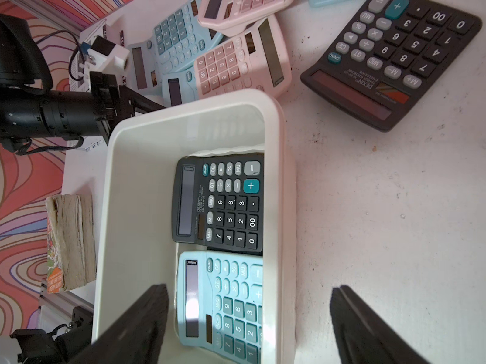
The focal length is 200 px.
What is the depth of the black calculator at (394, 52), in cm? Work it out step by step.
Actual span ≈ 12.2 cm
Edges: (353, 16), (431, 86)
Span in pixels = √((431 - 353)² + (86 - 16)²) = 105 px
Distance = focal length × actual span / span in pixels = 200 × 12.2 / 105 = 23.2 cm
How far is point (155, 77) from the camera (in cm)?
40.3
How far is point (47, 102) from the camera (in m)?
0.255
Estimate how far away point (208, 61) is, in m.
0.337
